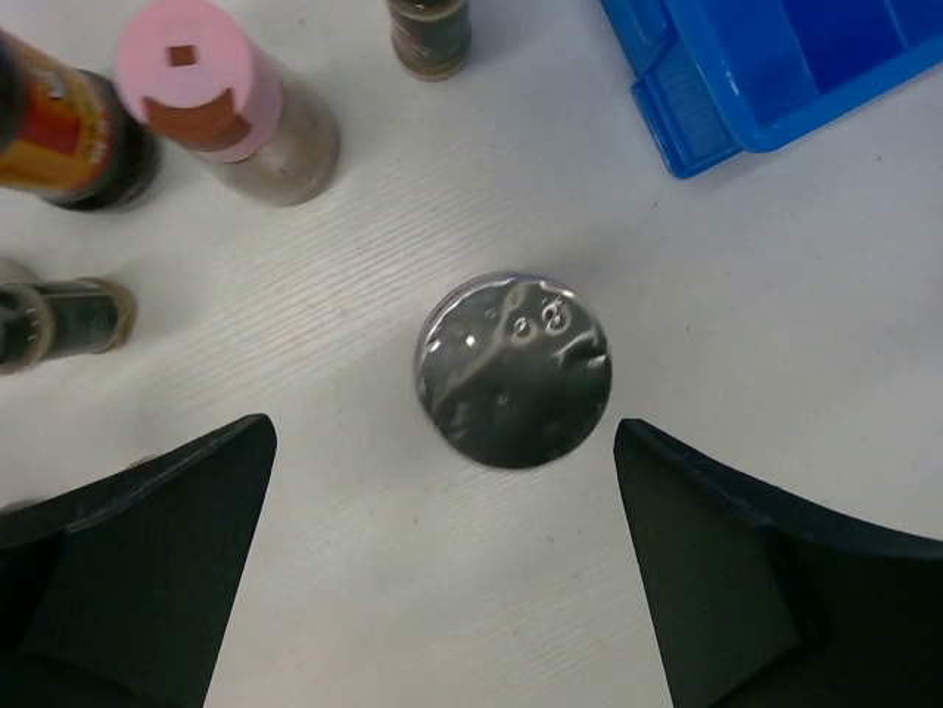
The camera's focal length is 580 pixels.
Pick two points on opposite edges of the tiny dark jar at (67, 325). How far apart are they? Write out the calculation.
Actual span ≈ 3.5 cm
Opposite edges: (64, 280), (69, 355)
Span in the image = √((69 - 64)² + (355 - 280)²) = 75 px
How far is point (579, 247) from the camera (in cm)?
30.4
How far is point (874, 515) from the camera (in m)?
0.328
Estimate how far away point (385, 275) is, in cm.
30.3
